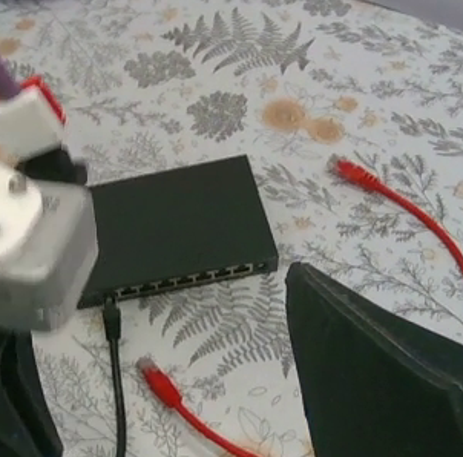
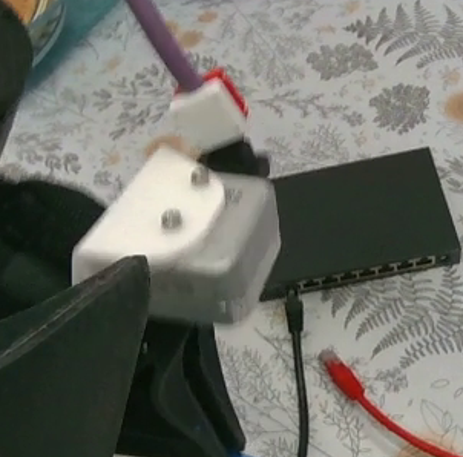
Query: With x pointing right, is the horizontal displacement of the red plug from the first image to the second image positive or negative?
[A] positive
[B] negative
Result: [A]
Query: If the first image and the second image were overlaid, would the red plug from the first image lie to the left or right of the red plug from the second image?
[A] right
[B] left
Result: [B]
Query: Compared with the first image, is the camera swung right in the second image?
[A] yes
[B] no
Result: [B]
